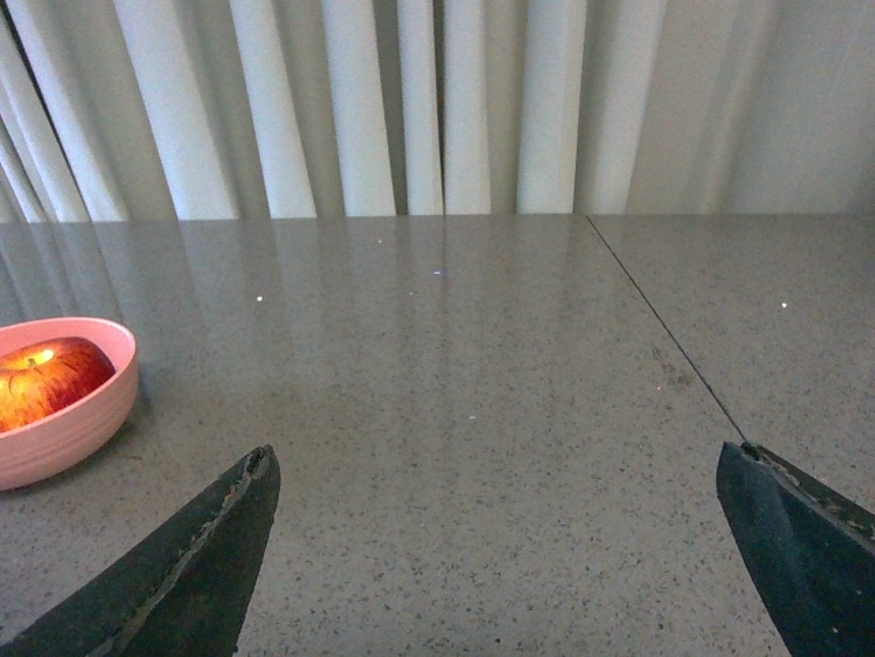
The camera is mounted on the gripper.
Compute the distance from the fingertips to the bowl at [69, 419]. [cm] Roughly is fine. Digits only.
27
